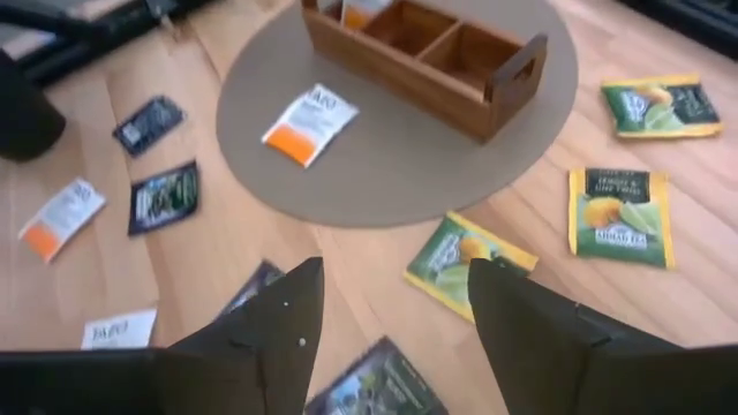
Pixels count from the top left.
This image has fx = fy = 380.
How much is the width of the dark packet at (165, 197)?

0.076 m or so.

